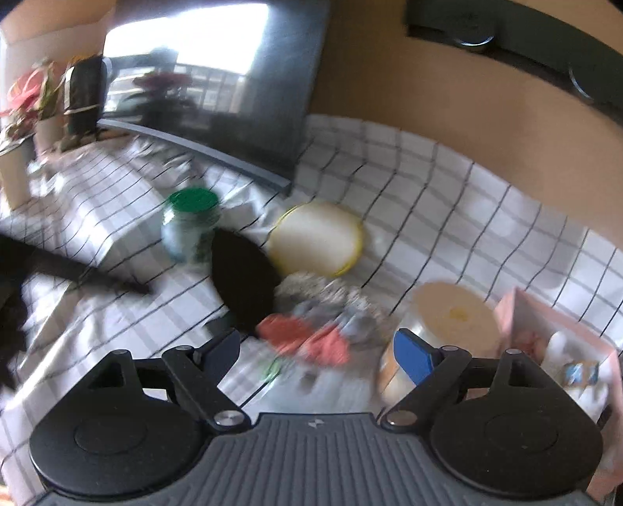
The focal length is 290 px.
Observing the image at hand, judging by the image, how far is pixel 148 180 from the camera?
16.26 inches

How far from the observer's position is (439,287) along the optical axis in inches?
8.26

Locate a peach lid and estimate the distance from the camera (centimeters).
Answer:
(444, 328), 17.6 centimeters

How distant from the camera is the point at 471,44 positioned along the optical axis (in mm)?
220

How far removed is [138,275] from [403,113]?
392 mm

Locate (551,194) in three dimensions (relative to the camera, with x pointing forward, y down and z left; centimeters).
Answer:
(25.6, -7.3, -28.4)

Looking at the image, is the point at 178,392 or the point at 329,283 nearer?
the point at 178,392

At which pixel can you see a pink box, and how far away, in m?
[562,340], 0.219 m

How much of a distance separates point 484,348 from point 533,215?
0.617ft

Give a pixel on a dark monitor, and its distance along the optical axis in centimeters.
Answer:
[218,77], 33.2 centimeters

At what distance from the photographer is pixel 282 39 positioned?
25.6cm

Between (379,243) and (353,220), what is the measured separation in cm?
4.3

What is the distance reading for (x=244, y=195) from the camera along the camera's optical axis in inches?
17.22

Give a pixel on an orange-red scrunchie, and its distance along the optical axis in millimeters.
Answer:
[308, 338], 241 millimeters

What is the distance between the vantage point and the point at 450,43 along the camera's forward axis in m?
0.25

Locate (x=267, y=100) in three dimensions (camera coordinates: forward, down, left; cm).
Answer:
(29.4, -17.2, 5.0)

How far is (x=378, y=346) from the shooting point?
0.861ft

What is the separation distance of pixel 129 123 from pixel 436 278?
2.285ft

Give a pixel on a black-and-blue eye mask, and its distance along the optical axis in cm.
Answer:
(243,279), 27.5 cm

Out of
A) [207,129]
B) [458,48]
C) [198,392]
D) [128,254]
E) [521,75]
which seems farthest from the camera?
[207,129]

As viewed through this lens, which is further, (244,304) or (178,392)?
(244,304)

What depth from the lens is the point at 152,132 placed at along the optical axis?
1.568 feet
